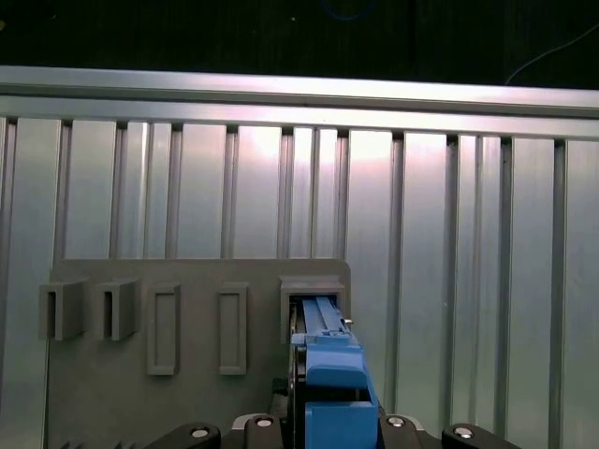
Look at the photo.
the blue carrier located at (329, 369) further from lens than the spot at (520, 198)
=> No.
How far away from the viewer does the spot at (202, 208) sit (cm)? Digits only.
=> 26.2
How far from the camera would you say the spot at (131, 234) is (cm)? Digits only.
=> 26.0
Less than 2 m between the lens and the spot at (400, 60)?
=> Yes.
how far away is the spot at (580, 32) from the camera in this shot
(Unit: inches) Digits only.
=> 42.6
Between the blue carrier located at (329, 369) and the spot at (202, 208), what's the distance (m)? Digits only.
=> 0.183
